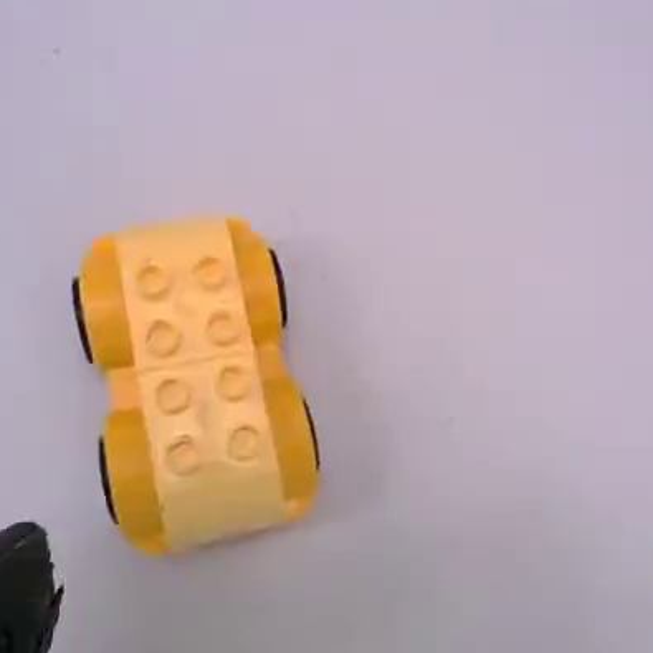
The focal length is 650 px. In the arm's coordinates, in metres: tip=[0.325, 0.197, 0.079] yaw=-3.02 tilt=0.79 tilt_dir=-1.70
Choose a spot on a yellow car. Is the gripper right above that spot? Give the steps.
Yellow car: pixel (210, 412)
Spot straight below the gripper: (277, 540)
Offset right in the picture ~ -0.022 m
Offset up in the picture ~ 0.033 m
Picture right, in the arm's axes = (cos(yaw), sin(yaw)) = (cos(-3.02), sin(-3.02)) = (-0.993, -0.121)
Picture up, in the arm's axes = (-sin(yaw), cos(yaw)) = (0.121, -0.993)
Move = offset right * picture right + offset up * picture up = -0.022 * (-0.993, -0.121) + 0.033 * (0.121, -0.993) = (0.026, -0.030) m
Goal = tip + move = (0.325, 0.197) + (0.026, -0.030) = (0.351, 0.167) m
Distance to move = sqrt(0.026**2 + (-0.030)**2) = 0.040 m
Lined up (within 0.02 m)? 0.040 >= 0.02, so no
